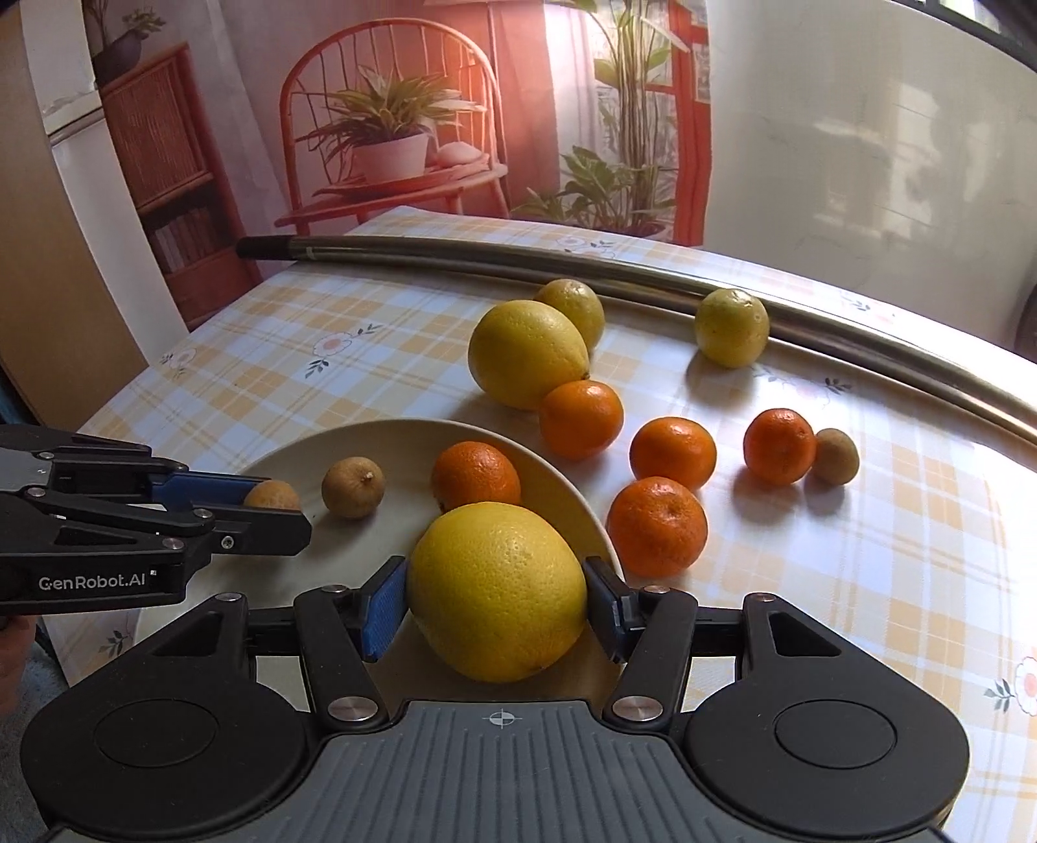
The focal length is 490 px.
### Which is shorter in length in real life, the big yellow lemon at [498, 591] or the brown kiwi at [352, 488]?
brown kiwi

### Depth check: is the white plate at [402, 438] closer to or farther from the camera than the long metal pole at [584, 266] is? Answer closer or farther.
closer

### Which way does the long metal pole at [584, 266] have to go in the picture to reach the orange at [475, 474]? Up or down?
down

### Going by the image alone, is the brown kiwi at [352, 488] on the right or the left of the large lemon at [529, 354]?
left

